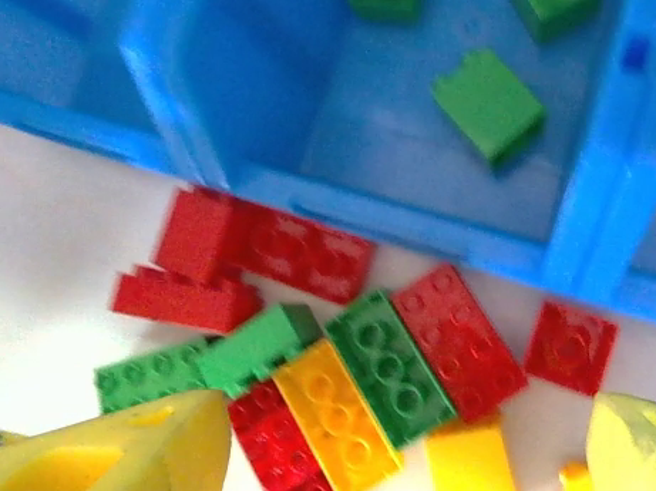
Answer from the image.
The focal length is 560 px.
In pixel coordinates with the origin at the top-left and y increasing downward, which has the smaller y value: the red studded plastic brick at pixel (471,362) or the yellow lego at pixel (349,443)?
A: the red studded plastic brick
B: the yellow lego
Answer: A
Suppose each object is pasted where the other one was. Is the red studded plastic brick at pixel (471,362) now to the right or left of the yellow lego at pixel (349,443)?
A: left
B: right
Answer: A
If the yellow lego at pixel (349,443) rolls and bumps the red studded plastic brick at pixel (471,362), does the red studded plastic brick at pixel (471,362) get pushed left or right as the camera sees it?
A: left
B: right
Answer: B
